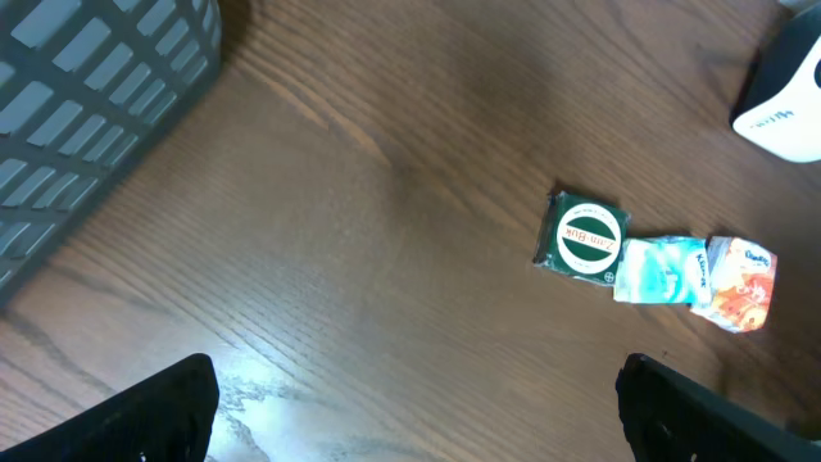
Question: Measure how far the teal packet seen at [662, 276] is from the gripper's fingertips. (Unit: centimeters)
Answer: 31.1 centimeters.

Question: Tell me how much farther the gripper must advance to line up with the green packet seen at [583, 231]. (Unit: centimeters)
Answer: 22.6 centimeters.

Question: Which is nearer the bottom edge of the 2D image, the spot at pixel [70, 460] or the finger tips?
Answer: The spot at pixel [70, 460].

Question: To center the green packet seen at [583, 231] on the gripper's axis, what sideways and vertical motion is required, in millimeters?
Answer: Right by 134 millimeters, down by 73 millimeters.

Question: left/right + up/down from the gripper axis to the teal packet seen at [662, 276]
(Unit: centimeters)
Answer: Right by 20.0 centimeters, down by 10.6 centimeters.

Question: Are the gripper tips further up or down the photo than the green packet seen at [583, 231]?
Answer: Down.

